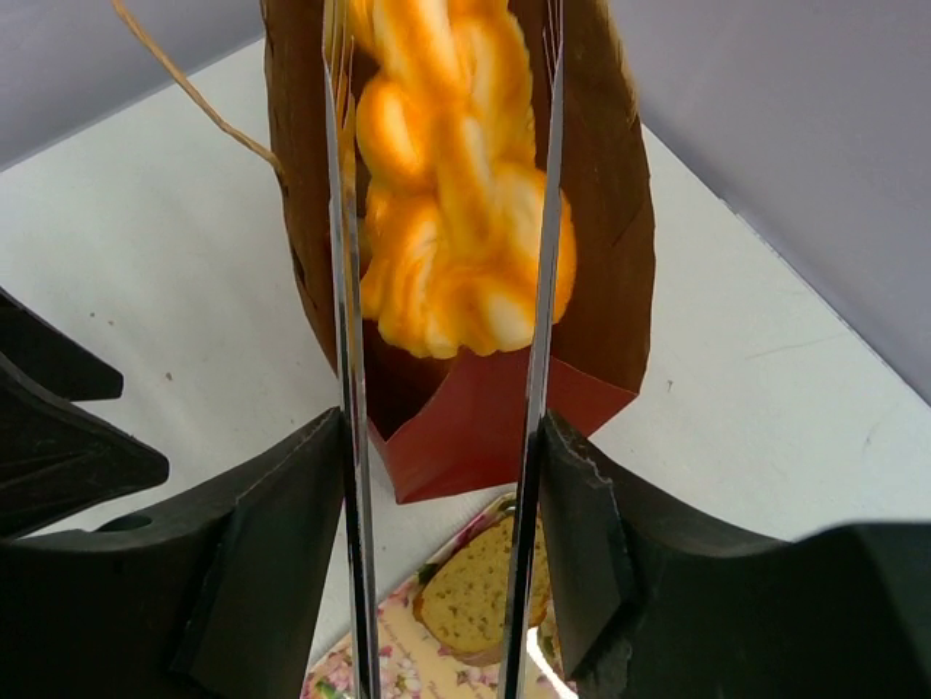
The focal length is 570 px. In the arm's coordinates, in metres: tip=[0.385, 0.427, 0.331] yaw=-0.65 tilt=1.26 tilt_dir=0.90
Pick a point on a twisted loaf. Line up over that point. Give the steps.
Twisted loaf: pixel (453, 248)
Spot straight below the gripper: (430, 524)
Gap right in the picture ≈ 0.002 m
Gap up in the picture ≈ 0.048 m
Picture right, in the arm's axes = (cos(yaw), sin(yaw)) = (cos(-0.65), sin(-0.65)) = (0.796, -0.605)
Picture up, in the arm's axes = (-sin(yaw), cos(yaw)) = (0.605, 0.796)
Move = gap right × picture right + gap up × picture up = 0.002 × (0.796, -0.605) + 0.048 × (0.605, 0.796) = (0.031, 0.037) m
New position = tip + move = (0.385, 0.427) + (0.031, 0.037) = (0.416, 0.464) m
Distance to move = √(0.031² + 0.037²) = 0.048 m
Already lined up (within 0.02 m)? 0.048 ≥ 0.02, so no
